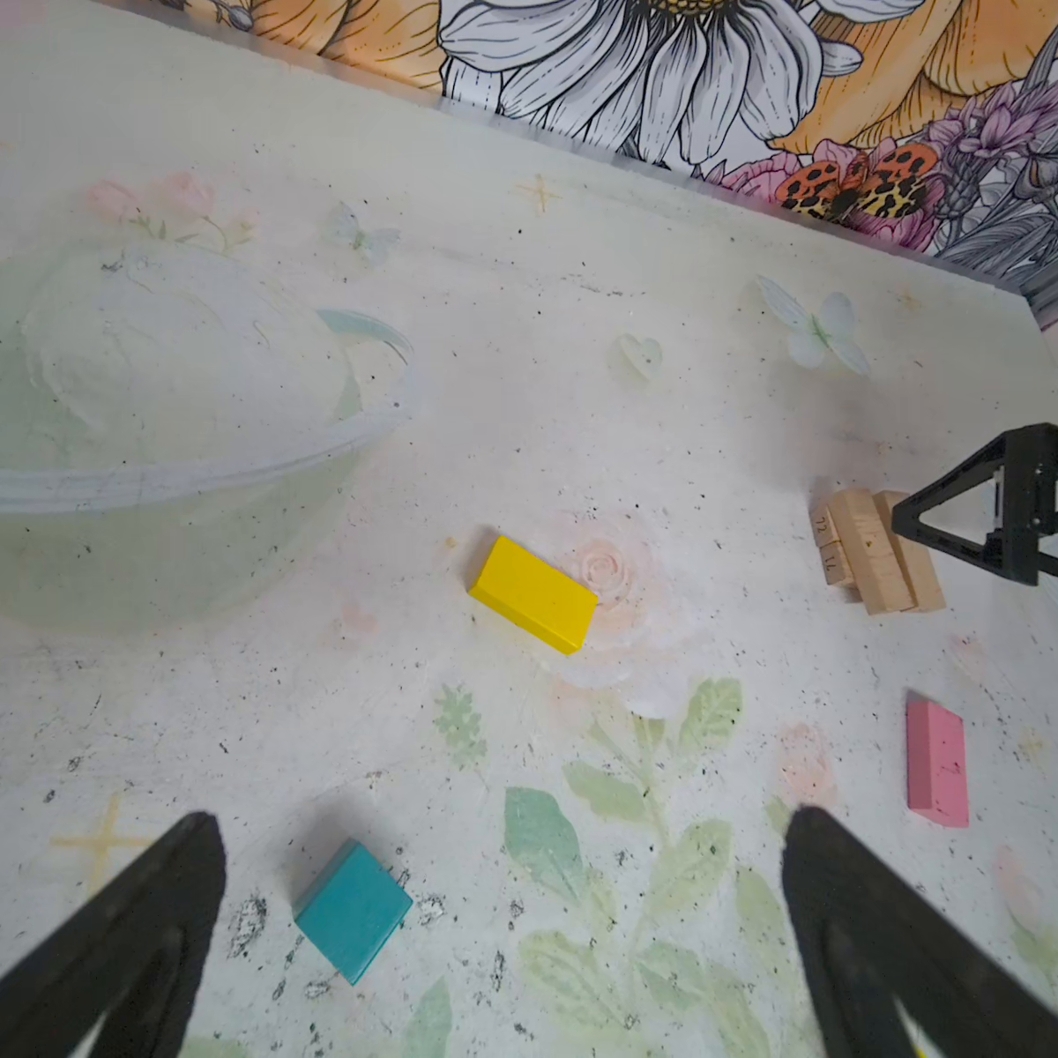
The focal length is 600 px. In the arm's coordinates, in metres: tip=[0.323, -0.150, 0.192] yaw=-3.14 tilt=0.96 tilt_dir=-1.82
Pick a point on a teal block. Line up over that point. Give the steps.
Teal block: at (349, 912)
Spot straight below the gripper: (356, 835)
Gap right in the picture ≈ -0.004 m
Gap up in the picture ≈ -0.022 m
Picture right, in the arm's axes = (cos(yaw), sin(yaw)) = (cos(-3.14), sin(-3.14)) = (-1.000, -0.002)
Picture up, in the arm's axes = (-sin(yaw), cos(yaw)) = (0.002, -1.000)
Move = gap right * picture right + gap up * picture up = -0.004 * (-1.000, -0.002) + (-0.022) * (0.002, -1.000) = (0.004, 0.022) m
Goal = tip + move = (0.323, -0.150) + (0.004, 0.022) = (0.327, -0.128) m
Length of the move = sqrt(0.004^2 + 0.022^2) = 0.022 m
Lined up to begin with (within 0.02 m)? 0.022 >= 0.02, so no
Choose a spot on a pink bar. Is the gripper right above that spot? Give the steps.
Pink bar: at (937, 791)
Spot straight below the gripper: (356, 835)
Gap right in the picture ≈ 0.322 m
Gap up in the picture ≈ 0.018 m
Picture right, in the arm's axes = (cos(yaw), sin(yaw)) = (cos(-3.14), sin(-3.14)) = (-1.000, -0.002)
Picture up, in the arm's axes = (-sin(yaw), cos(yaw)) = (0.002, -1.000)
Move = gap right * picture right + gap up * picture up = 0.322 * (-1.000, -0.002) + 0.018 * (0.002, -1.000) = (-0.322, -0.019) m
Goal = tip + move = (0.323, -0.150) + (-0.322, -0.019) = (0.001, -0.169) m
Length of the move = sqrt((-0.322)^2 + (-0.019)^2) = 0.323 m
Lined up (within 0.02 m)? 0.323 >= 0.02, so no
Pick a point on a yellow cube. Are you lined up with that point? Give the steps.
Yellow cube: at (520, 585)
Spot straight below the gripper: (356, 835)
Gap right in the picture ≈ 0.067 m
Gap up in the picture ≈ 0.104 m
Picture right, in the arm's axes = (cos(yaw), sin(yaw)) = (cos(-3.14), sin(-3.14)) = (-1.000, -0.002)
Picture up, in the arm's axes = (-sin(yaw), cos(yaw)) = (0.002, -1.000)
Move = gap right * picture right + gap up * picture up = 0.067 * (-1.000, -0.002) + 0.104 * (0.002, -1.000) = (-0.067, -0.104) m
Goal = tip + move = (0.323, -0.150) + (-0.067, -0.104) = (0.256, -0.254) m
Length of the move = sqrt((-0.067)^2 + (-0.104)^2) = 0.124 m
Lined up (within 0.02 m)? 0.124 >= 0.02, so no
